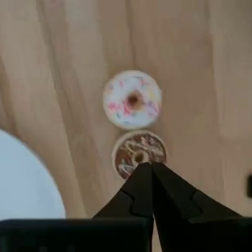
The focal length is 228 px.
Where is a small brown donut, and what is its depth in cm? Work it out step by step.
Location: (139, 152)
Edge pixels: (112, 162), (163, 140)
Size in pixels = sqrt((163 - 112)^2 + (162 - 140)^2) = 56 px
Physical size: about 4.7 cm
Depth = focal length * physical size / size in pixels = 228 * 4.7 / 56 = 19.1 cm
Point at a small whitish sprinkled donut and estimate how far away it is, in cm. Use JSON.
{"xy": [132, 99], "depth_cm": 18.9}
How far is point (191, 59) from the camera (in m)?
0.197
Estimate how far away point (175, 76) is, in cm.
20.0
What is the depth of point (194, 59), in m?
0.197
